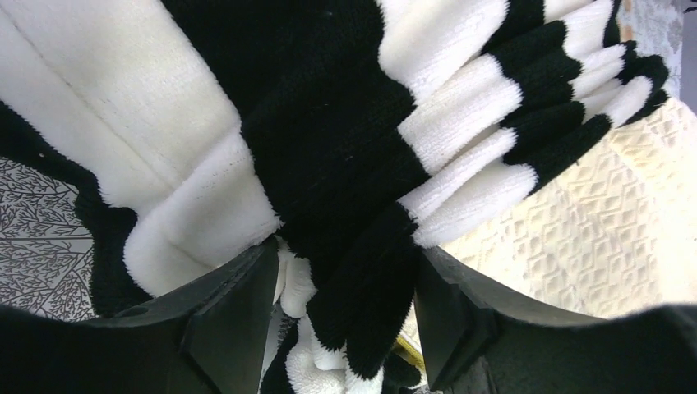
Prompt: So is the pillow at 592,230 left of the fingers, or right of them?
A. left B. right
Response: B

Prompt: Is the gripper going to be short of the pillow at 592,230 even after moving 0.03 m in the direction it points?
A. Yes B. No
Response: A

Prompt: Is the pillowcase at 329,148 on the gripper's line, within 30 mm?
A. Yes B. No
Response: B

